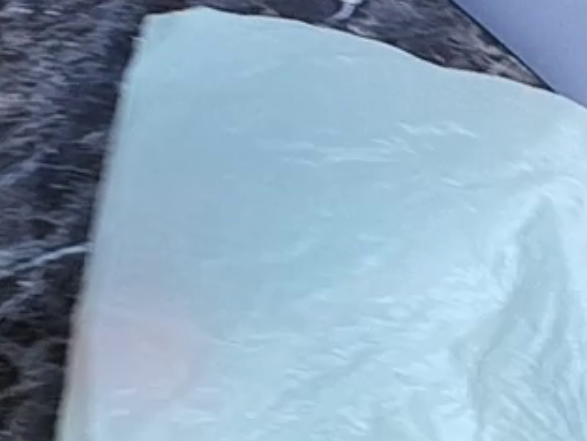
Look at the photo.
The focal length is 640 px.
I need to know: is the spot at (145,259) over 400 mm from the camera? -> No.
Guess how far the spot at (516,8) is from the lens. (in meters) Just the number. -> 0.694
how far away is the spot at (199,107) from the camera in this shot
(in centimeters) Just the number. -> 31.9
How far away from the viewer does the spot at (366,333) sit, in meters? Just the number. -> 0.290
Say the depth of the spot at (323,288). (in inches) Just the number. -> 11.3
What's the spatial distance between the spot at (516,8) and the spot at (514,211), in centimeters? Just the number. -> 47.6
